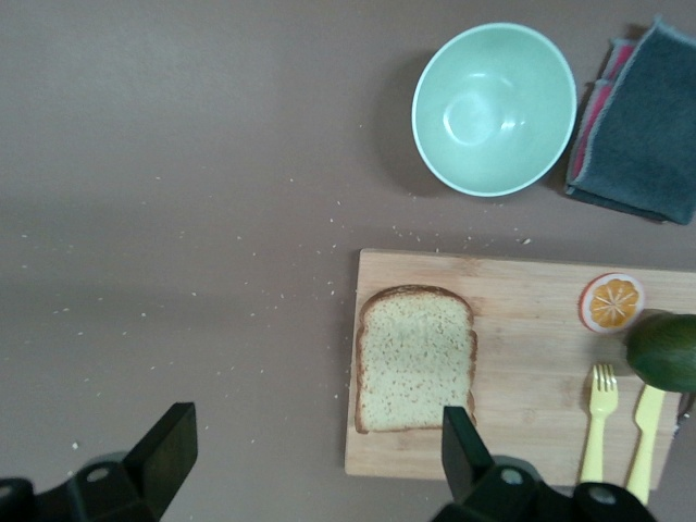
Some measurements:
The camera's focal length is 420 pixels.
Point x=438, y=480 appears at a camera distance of 452 mm.
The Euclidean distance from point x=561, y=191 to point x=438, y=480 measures 322 mm.
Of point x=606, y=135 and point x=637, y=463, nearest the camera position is point x=606, y=135.
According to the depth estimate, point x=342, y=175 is 371 mm from the camera.
